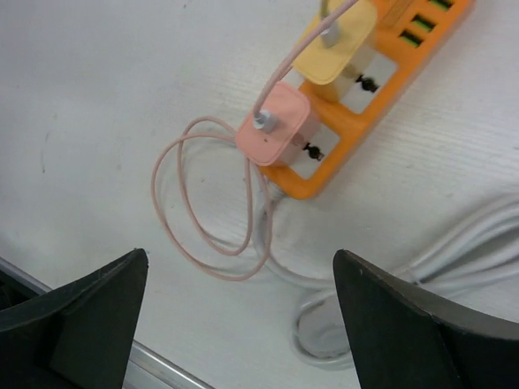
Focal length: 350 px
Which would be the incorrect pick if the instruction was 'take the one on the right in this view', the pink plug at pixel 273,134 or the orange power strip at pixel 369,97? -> the pink plug
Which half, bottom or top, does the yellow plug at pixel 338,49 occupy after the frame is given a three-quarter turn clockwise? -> top
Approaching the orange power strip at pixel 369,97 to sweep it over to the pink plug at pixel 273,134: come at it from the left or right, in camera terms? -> right
